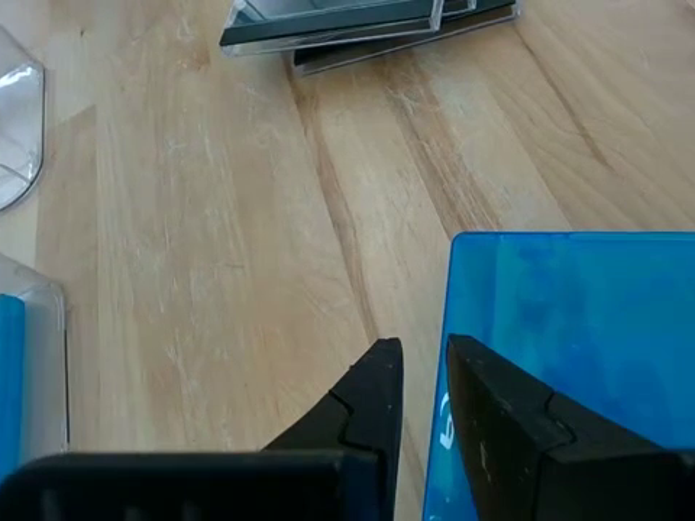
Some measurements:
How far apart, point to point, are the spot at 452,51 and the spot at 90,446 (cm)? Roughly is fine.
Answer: 26
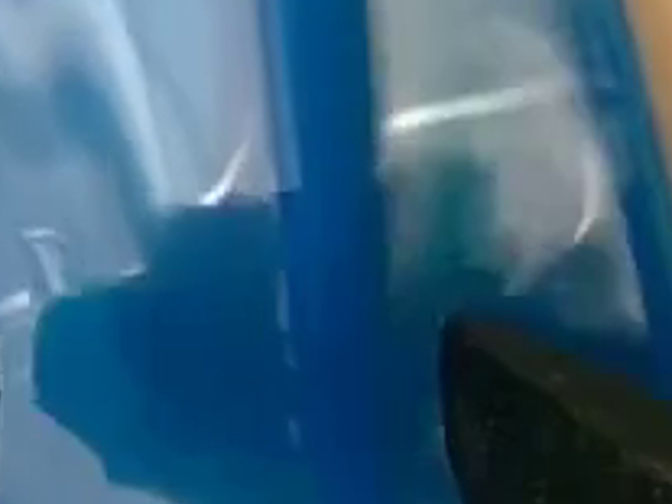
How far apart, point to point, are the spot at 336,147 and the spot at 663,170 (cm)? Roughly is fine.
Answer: 3
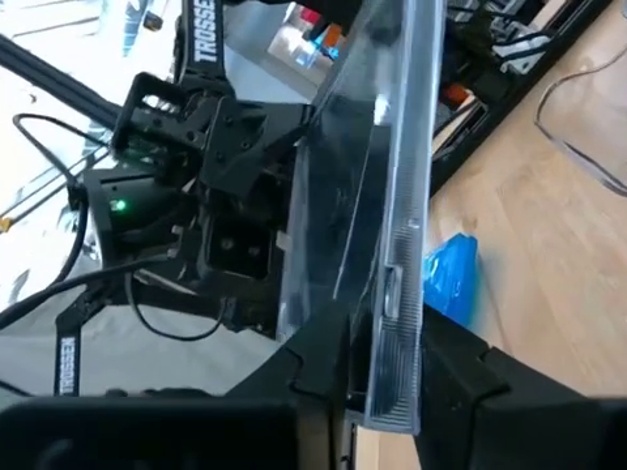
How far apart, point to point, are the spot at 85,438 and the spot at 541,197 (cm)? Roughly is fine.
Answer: 47
